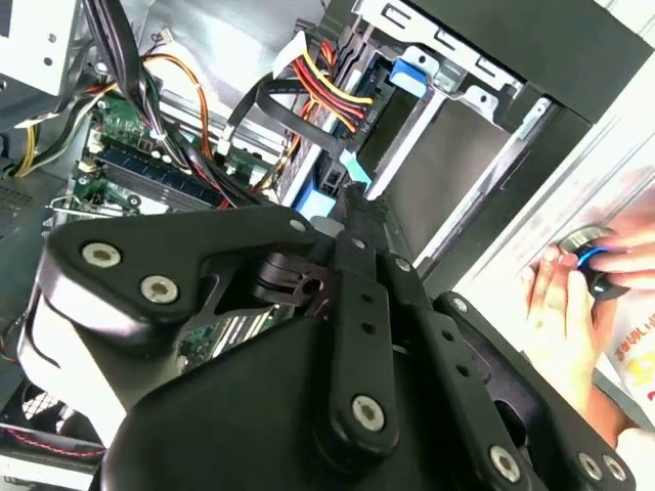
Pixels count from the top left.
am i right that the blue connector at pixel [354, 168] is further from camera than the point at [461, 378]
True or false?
True
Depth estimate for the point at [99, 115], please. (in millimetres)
317 millimetres
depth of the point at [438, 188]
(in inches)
11.1 inches
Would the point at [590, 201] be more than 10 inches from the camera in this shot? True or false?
True
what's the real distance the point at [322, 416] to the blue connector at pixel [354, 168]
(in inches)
5.8 inches
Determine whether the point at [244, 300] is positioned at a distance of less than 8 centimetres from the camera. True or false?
False
